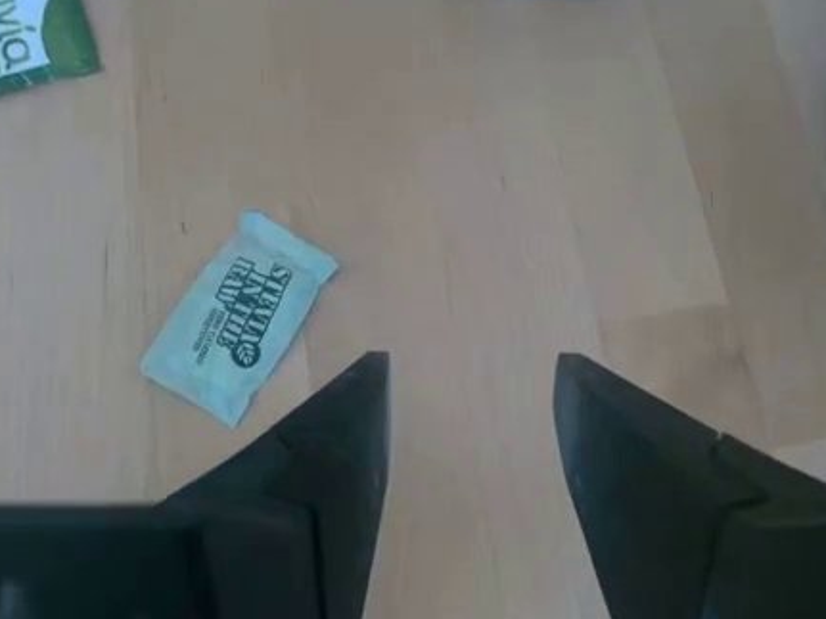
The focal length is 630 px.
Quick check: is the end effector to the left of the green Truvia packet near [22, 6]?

nope

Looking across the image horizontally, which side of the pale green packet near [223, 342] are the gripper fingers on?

right

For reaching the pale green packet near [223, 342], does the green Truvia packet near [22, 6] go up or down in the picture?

down

